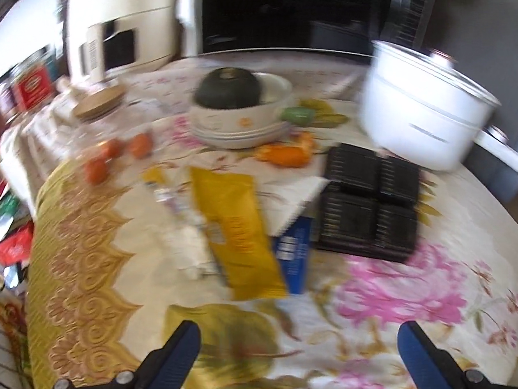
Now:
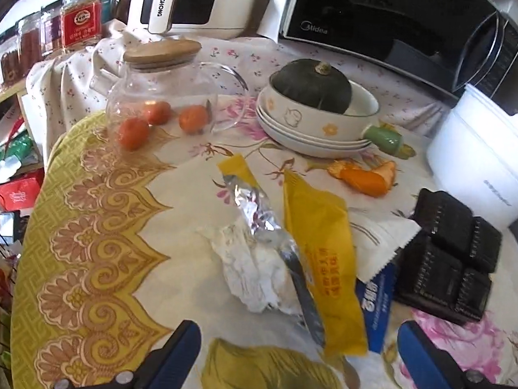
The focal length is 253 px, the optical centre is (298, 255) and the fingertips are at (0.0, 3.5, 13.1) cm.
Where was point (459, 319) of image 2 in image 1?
[393, 255]
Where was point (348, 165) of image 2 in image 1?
[274, 146]
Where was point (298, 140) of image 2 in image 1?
[224, 139]
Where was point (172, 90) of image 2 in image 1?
[120, 127]
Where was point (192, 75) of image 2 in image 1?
[132, 110]
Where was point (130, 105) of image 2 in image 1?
[88, 149]
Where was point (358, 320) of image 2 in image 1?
[272, 267]
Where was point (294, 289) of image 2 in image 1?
[210, 252]
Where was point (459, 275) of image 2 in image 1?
[373, 213]
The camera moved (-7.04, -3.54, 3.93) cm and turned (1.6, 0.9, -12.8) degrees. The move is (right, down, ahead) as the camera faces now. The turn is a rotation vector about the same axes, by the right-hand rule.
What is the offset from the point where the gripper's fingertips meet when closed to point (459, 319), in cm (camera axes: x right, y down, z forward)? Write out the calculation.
Match in image 1: (393, 255)
Lens distortion: too large to triangulate
Depth by eye ≈ 21.3 cm
Right of the camera ≈ 16.3 cm
Down from the camera ≈ 6.5 cm
Offset = (right, down, depth) − fingertips = (16.3, 6.5, 21.3) − (0.0, 3.5, 13.1) = (16.3, 3.0, 8.2) cm
Between the fingers? no
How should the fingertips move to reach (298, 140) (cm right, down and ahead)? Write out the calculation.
Match in image 1: (224, 139)
Lens distortion: too large to triangulate
Depth by eye ≈ 27.4 cm
Right of the camera ≈ 0.0 cm
Down from the camera ≈ -13.4 cm
Offset = (right, down, depth) − fingertips = (0.0, -13.4, 27.4) − (0.0, 3.5, 13.1) = (0.0, -16.9, 14.3) cm
Between the fingers? no
